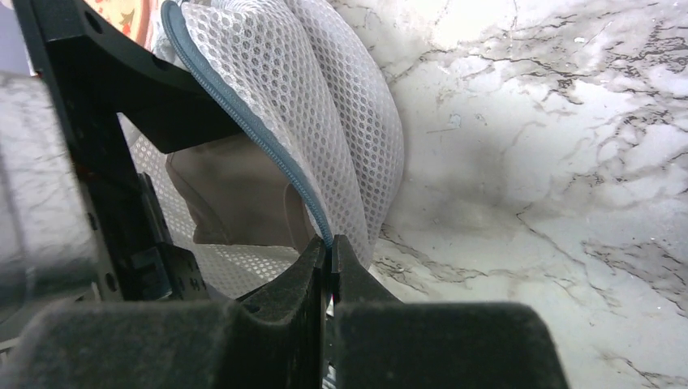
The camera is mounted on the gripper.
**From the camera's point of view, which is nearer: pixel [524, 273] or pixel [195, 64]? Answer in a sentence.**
Out of pixel [524, 273] and pixel [195, 64], closest to the camera is pixel [195, 64].

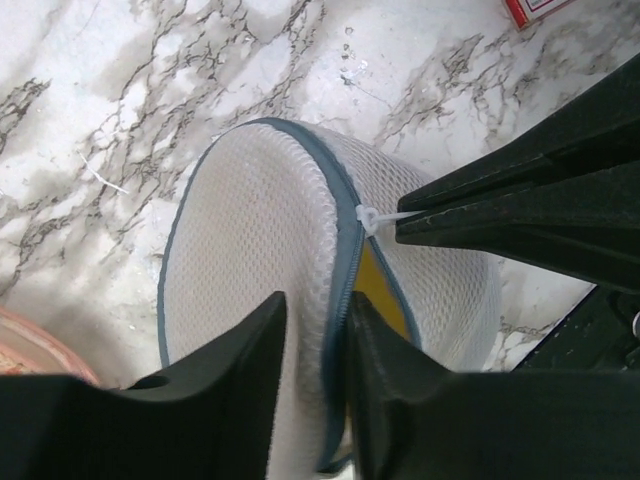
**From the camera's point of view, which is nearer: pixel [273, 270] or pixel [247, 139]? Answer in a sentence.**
Out of pixel [273, 270] and pixel [247, 139], closest to the camera is pixel [273, 270].

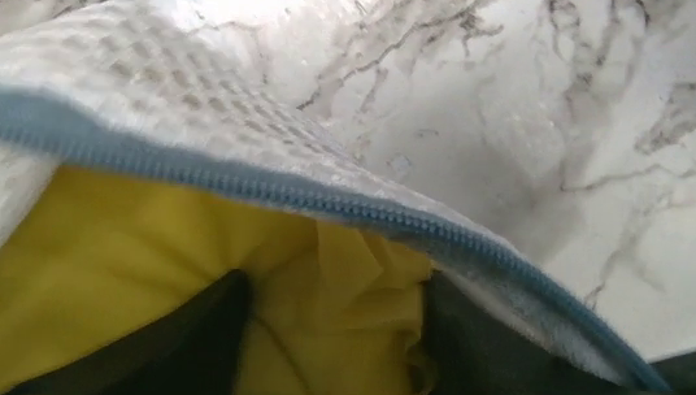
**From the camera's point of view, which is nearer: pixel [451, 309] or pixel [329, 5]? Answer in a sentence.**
Out of pixel [451, 309] and pixel [329, 5], closest to the camera is pixel [451, 309].

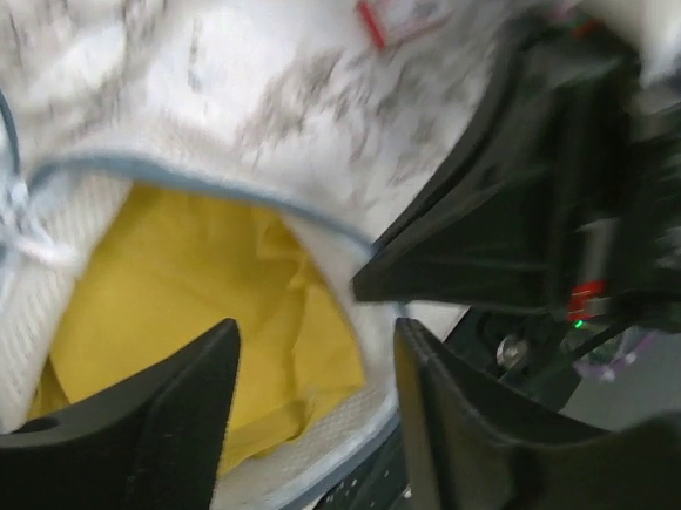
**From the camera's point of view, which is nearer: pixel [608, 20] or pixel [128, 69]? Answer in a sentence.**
Out of pixel [608, 20] and pixel [128, 69], closest to the camera is pixel [608, 20].

